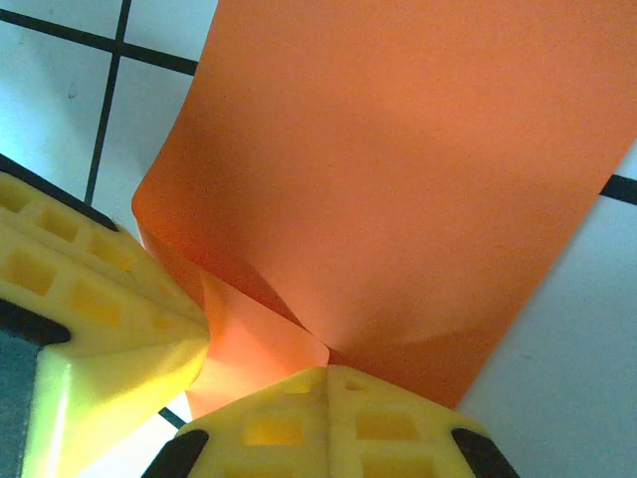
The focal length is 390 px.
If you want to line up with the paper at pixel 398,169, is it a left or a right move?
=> right
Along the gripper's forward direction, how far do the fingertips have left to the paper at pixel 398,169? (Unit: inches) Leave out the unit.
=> 0.6
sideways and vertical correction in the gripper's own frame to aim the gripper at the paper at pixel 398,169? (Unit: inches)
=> right by 0.6, up by 1.9
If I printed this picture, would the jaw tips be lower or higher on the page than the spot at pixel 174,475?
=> higher
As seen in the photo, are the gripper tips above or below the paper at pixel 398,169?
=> below
